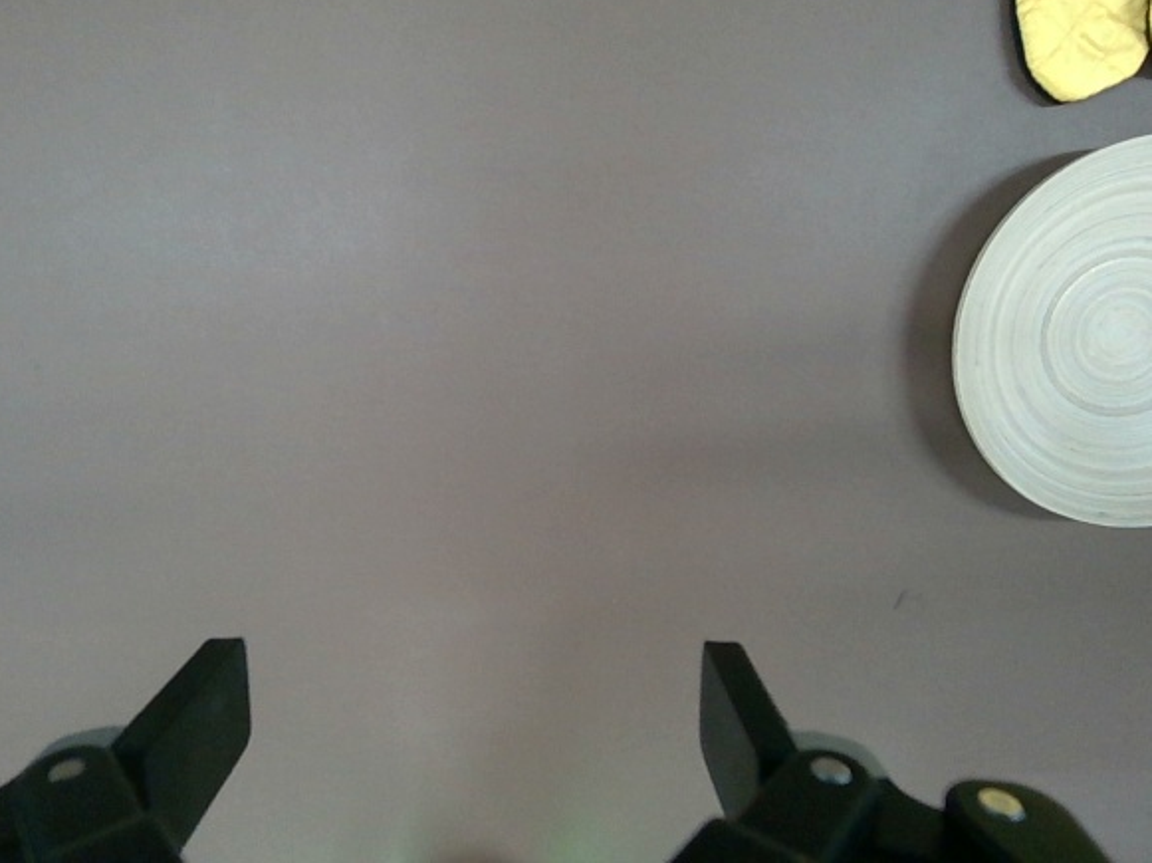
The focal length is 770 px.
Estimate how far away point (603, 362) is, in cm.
61.8
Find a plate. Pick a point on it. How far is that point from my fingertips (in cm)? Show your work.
Where the fingertips would meet: pixel (475, 686), depth ≈ 16.4 cm
Plate: pixel (1053, 332), depth ≈ 59.9 cm
Forward = object depth - fingertip depth = 59.9 - 16.4 = 43.5 cm
Right of the fingertips ≈ 42.7 cm
Down from the fingertips ≈ -11.2 cm
Straight-line distance = sqrt(forward^2 + right^2 + down^2) = sqrt(43.5^2 + 42.7^2 + (-11.2)^2) = 62.0 cm
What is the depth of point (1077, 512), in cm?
62.0
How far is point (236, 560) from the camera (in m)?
0.649
